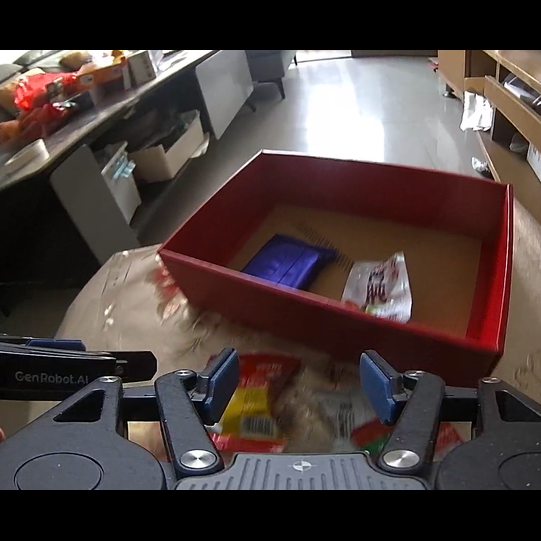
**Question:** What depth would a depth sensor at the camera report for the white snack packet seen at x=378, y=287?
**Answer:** 10.8 inches, roughly.

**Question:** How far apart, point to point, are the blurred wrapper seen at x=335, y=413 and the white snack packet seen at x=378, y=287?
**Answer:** About 4.5 inches apart.

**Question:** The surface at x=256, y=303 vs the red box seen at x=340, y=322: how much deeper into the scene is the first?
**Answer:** It's 1.7 inches farther away.

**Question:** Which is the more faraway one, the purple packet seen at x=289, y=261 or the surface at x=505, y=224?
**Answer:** The purple packet seen at x=289, y=261 sits farther back.

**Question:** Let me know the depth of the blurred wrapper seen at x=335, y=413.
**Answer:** It's about 8.2 inches away.

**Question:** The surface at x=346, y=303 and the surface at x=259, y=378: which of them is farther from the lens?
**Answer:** The surface at x=346, y=303.

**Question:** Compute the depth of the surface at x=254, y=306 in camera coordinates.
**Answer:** It's about 10.4 inches away.

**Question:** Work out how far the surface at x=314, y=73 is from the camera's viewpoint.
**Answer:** Approximately 74.3 inches.

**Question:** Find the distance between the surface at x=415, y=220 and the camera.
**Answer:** 13.0 inches from the camera.

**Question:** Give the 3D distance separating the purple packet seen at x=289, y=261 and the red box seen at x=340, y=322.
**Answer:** Straight line: 4.7 inches.

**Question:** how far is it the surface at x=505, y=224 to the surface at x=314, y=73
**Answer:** 80.2 inches or so.

